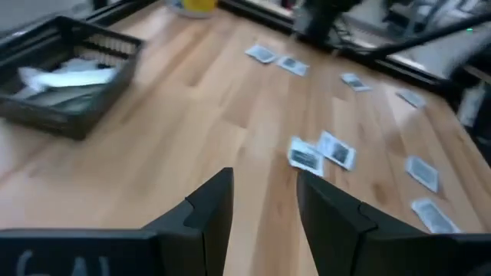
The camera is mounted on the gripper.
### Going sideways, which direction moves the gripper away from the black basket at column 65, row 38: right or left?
Right.

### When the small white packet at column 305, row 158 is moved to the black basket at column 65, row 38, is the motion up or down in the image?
Up.

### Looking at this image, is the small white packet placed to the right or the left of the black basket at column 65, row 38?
Right.

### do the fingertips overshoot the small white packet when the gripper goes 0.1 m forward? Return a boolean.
False

